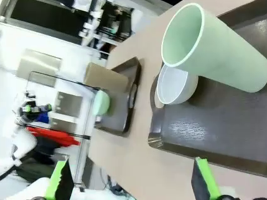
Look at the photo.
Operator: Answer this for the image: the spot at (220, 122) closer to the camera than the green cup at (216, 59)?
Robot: No
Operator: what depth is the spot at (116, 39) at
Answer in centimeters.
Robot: 333.8 centimeters.
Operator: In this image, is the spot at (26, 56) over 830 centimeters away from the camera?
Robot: No
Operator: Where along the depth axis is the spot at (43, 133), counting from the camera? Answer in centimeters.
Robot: Approximately 398.7 centimeters.
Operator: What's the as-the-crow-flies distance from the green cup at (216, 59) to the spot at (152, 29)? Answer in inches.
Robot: Estimated: 22.3 inches.
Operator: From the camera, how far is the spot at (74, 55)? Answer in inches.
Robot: The camera is 170.6 inches from the spot at (74, 55).
